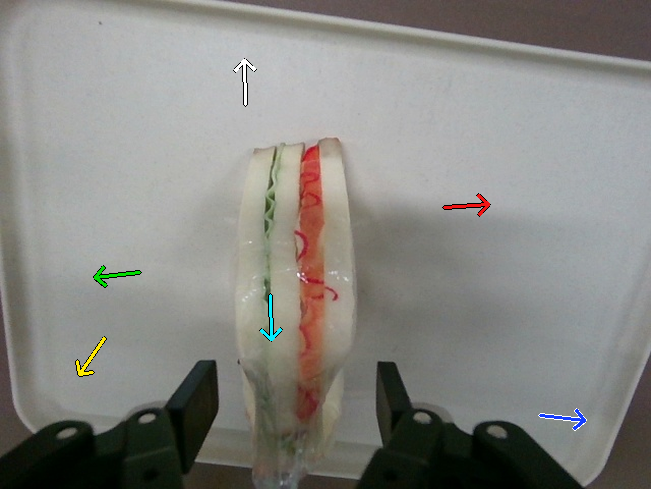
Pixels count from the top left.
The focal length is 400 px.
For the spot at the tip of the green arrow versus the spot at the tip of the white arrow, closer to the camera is the spot at the tip of the white arrow.
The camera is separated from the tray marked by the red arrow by 8.6 inches.
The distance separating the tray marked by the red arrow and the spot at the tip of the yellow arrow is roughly 10.7 inches.
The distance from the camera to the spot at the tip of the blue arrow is 10.2 inches.
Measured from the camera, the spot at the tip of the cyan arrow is 5.9 inches away.
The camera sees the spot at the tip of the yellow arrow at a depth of 9.8 inches.
